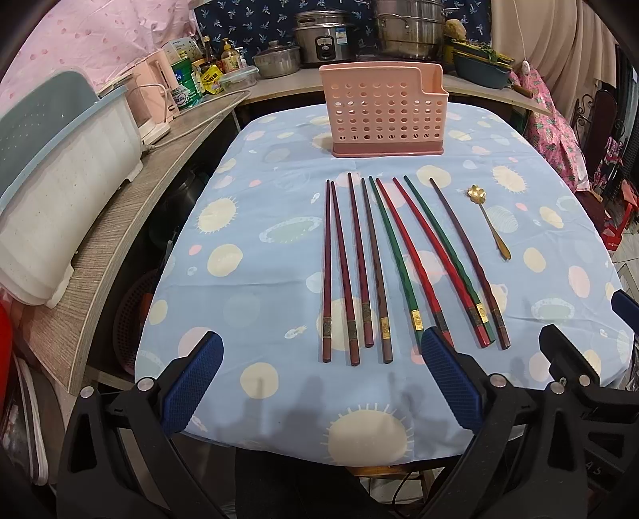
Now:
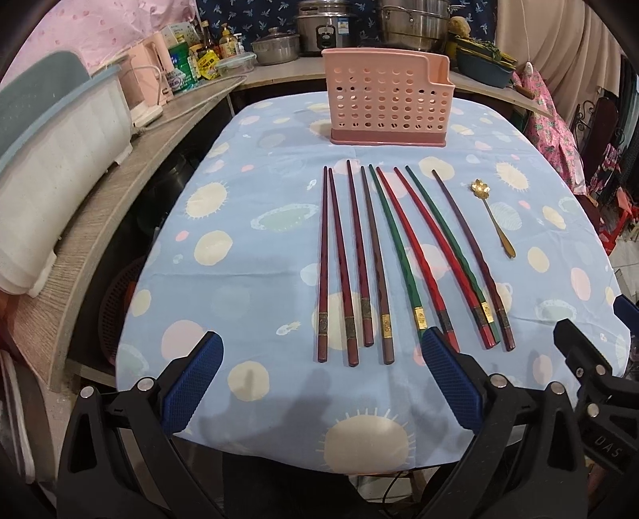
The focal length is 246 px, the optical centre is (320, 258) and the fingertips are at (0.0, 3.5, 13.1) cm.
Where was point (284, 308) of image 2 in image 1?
[291, 314]
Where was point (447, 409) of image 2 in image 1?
[447, 408]
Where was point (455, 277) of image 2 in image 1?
[451, 281]
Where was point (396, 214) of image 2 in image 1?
[395, 224]
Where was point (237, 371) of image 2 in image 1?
[249, 371]
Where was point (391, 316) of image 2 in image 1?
[389, 319]
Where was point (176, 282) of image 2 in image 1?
[190, 292]
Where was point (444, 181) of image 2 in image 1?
[441, 188]
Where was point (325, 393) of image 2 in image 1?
[329, 390]
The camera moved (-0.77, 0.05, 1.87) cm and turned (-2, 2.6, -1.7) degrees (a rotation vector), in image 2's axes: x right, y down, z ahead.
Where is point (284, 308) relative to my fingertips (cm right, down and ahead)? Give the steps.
Same point in image 1: (291, 314)
Lens distortion: small
With the camera's turn undone = (291, 314) rotated by (2, -2.6, 1.7) degrees = (278, 304)
Parallax in x = 278 − 284 = -6 px, too small to triangulate
Depth by eye ≈ 20.6 cm
Right of the camera = (x − centre x) × depth / focal length = (284 − 320) × 20.6 / 246 = -3.0 cm
Down from the camera = (y − centre y) × depth / focal length = (308 − 258) × 20.6 / 246 = 4.2 cm
From the fingertips = (right, down, depth) − fingertips = (-3.0, 4.2, 20.6) − (0.0, 3.5, 13.1) = (-3.0, 0.7, 7.5) cm
Would closing now pinch that exact spot? no
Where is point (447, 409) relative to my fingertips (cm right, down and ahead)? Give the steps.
Same point in image 1: (447, 408)
Lens distortion: too large to triangulate
Depth by eye ≈ 14.2 cm
Right of the camera ≈ 9.6 cm
Down from the camera ≈ 11.4 cm
From the fingertips = (right, down, depth) − fingertips = (9.6, 11.4, 14.2) − (0.0, 3.5, 13.1) = (9.6, 7.9, 1.1) cm
Would closing now pinch that exact spot? no
